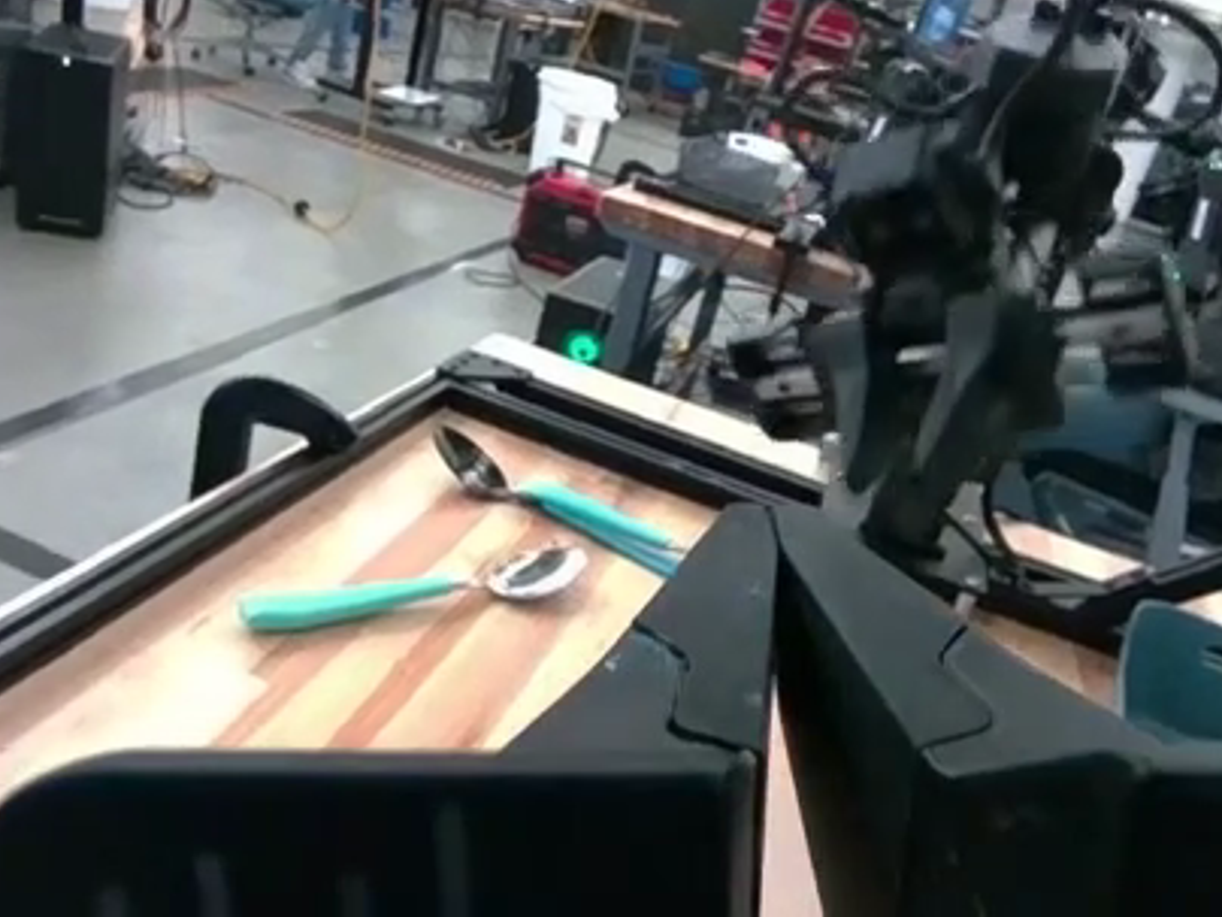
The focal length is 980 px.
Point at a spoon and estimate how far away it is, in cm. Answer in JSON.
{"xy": [533, 573], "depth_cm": 58.2}
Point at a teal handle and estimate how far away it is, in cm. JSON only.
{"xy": [291, 612], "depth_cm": 48.7}
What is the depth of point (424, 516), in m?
0.618
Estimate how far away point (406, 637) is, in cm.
50.8
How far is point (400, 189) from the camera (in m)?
4.715
